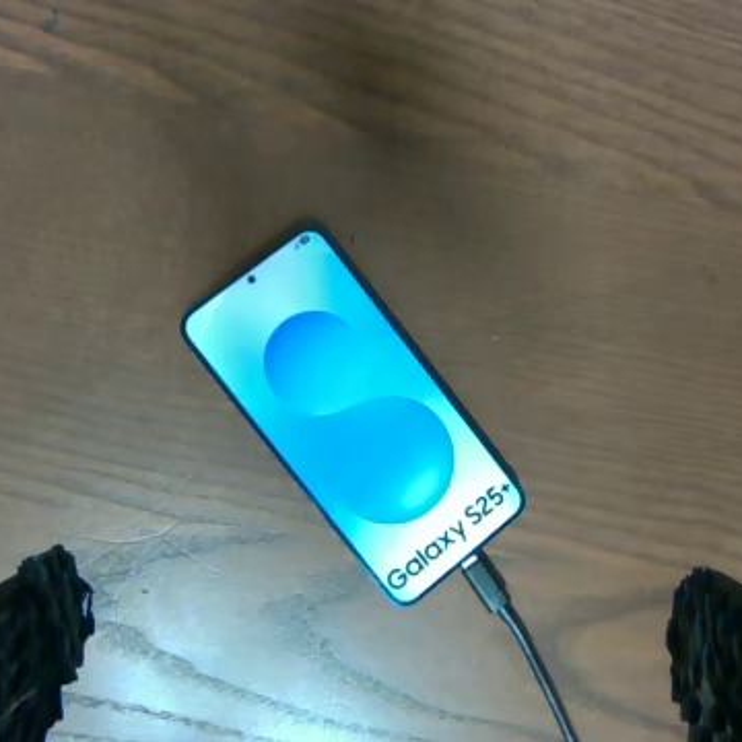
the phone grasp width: 7.5 centimetres
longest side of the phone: 15.6 centimetres
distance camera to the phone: 28.5 centimetres
